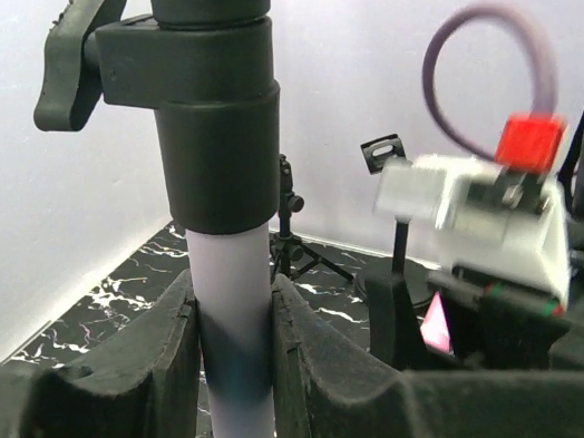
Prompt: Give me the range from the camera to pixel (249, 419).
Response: Around 13.0 cm.

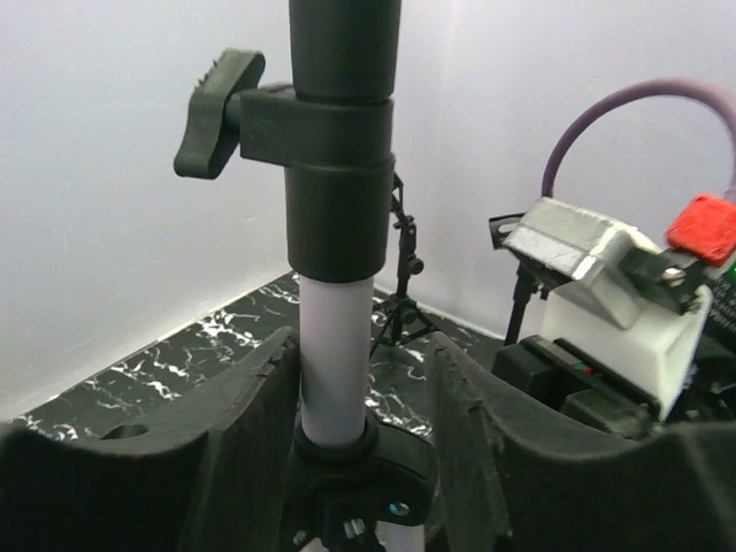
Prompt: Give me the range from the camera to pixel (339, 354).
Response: Around 13.0 cm.

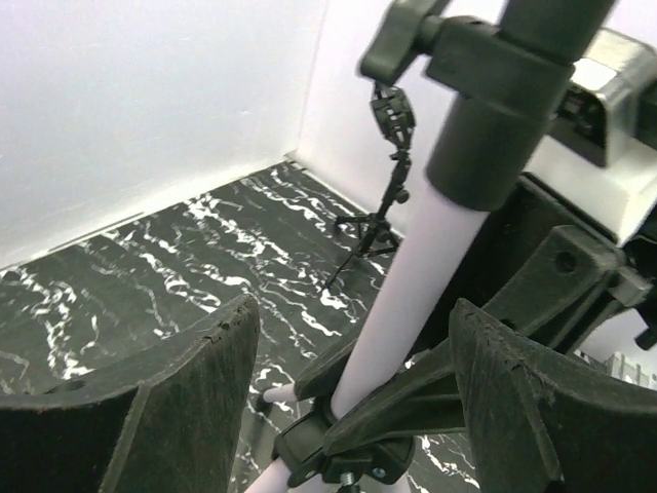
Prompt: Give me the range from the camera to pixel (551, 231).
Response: Around 15.1 cm.

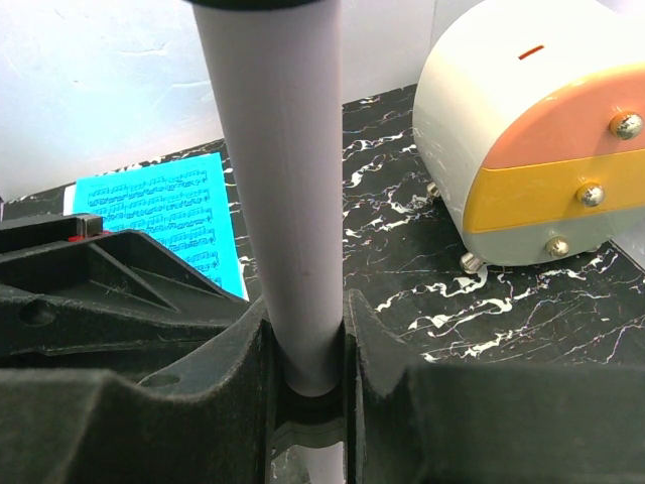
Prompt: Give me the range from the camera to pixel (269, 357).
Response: Around 11.4 cm.

